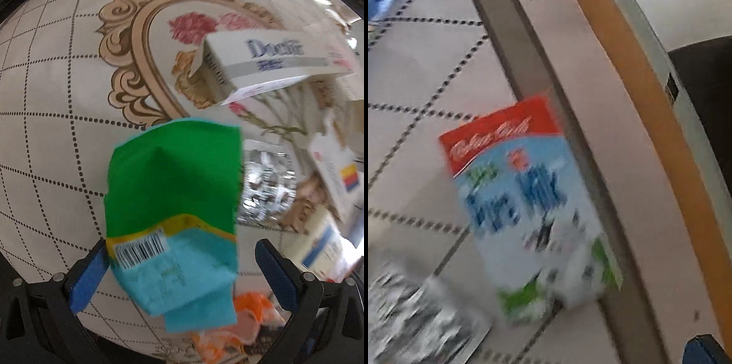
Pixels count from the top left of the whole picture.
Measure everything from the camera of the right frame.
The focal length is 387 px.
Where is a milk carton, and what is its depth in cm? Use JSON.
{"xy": [530, 209], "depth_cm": 15.6}
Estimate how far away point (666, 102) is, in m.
0.18
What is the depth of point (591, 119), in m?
0.18
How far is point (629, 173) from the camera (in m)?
0.18
